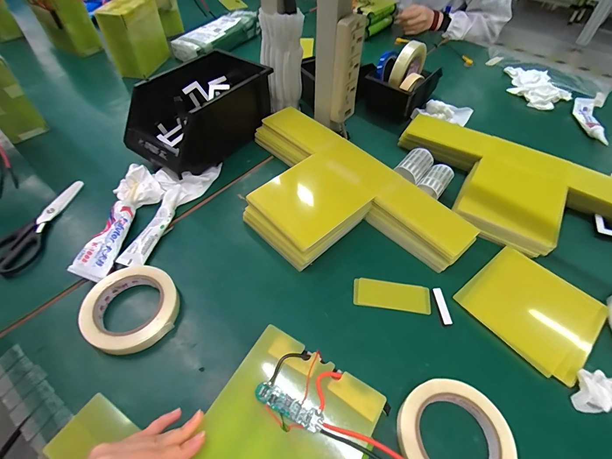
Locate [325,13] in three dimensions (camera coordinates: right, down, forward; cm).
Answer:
(3.0, -32.7, 50.7)

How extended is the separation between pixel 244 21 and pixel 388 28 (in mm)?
440

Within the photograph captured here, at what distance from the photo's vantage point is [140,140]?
0.573m

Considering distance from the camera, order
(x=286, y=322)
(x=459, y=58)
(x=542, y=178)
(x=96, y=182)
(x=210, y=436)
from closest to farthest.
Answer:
(x=210, y=436) → (x=286, y=322) → (x=542, y=178) → (x=96, y=182) → (x=459, y=58)

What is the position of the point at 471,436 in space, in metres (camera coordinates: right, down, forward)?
(0.176, 0.221, 0.357)

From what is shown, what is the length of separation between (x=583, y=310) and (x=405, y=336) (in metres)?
0.242

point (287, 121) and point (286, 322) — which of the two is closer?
point (286, 322)

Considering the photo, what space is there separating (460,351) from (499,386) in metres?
0.052

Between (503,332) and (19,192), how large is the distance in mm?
775

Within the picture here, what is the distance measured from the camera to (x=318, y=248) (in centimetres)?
47.6

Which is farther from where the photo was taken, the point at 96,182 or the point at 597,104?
the point at 597,104

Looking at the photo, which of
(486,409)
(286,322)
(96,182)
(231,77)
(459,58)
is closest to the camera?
(486,409)

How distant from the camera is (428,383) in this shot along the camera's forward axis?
1.225 feet

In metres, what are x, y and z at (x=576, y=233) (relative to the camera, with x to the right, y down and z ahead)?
(0.425, 0.006, 0.525)

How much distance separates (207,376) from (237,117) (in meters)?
0.430

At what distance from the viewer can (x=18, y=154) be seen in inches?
24.54

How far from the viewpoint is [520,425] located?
36.2cm

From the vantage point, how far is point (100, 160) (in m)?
0.634

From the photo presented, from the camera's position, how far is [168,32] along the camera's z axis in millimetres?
980

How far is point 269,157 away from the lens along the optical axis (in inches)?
25.09

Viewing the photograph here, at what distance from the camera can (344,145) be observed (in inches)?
23.12

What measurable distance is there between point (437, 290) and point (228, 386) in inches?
11.84

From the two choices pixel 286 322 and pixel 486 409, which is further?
pixel 286 322
